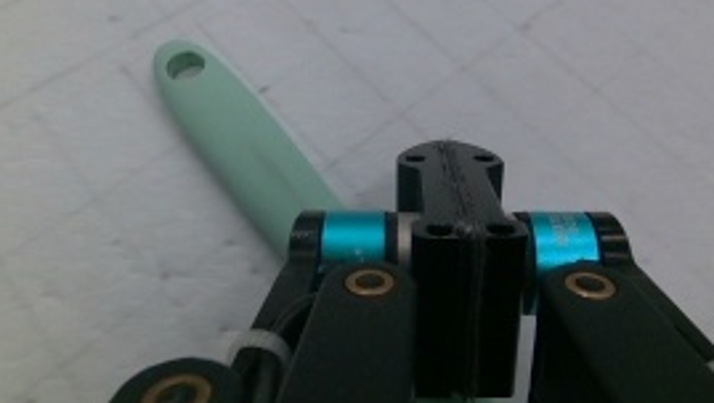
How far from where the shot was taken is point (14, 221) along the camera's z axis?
113mm

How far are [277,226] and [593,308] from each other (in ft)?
0.21

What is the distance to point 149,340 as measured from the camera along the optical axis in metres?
0.10

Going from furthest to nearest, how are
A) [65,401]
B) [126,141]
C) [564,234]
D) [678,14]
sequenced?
[678,14]
[126,141]
[65,401]
[564,234]

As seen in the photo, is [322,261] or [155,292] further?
[155,292]

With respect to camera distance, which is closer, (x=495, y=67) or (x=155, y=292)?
(x=155, y=292)

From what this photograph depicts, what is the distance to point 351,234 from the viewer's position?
7.9 centimetres

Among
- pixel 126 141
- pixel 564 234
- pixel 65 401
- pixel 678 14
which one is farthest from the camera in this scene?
pixel 678 14

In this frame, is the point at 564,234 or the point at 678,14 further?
the point at 678,14

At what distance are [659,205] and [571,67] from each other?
3.8 centimetres

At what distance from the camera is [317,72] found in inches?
5.10

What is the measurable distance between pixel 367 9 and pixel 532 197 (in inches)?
2.38

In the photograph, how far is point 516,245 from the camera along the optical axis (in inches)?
2.84

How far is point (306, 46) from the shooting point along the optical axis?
0.13m

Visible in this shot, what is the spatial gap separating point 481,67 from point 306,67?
41mm

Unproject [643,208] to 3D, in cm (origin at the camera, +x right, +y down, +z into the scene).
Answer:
(6.0, 0.1, 11.8)

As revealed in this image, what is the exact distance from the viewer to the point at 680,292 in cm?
11.1

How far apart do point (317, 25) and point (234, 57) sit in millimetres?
21

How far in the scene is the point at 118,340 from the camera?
0.10 m

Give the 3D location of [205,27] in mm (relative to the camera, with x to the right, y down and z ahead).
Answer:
(-35, -41, 134)

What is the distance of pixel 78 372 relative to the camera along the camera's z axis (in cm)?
10.2

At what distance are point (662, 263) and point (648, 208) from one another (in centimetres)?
1.2

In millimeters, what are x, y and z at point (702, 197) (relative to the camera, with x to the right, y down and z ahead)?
(74, -1, 120)
